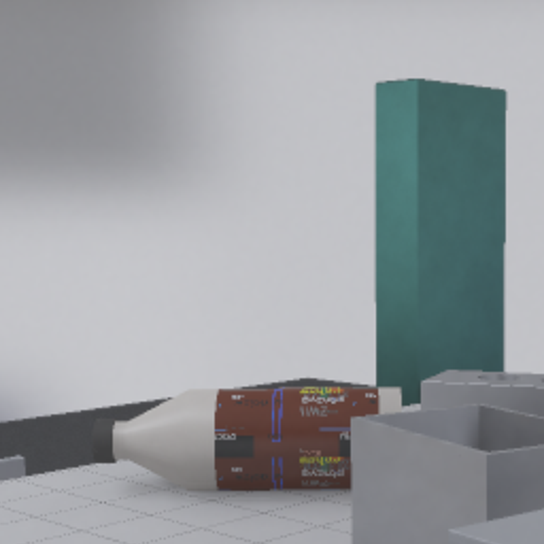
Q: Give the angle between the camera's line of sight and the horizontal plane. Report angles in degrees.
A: 3°.
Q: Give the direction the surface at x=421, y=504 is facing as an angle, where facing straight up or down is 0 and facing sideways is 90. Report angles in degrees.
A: 90°.
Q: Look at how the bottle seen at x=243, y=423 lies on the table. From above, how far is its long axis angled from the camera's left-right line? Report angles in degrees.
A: 3°.
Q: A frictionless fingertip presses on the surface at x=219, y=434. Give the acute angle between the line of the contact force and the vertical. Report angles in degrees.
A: 74°.
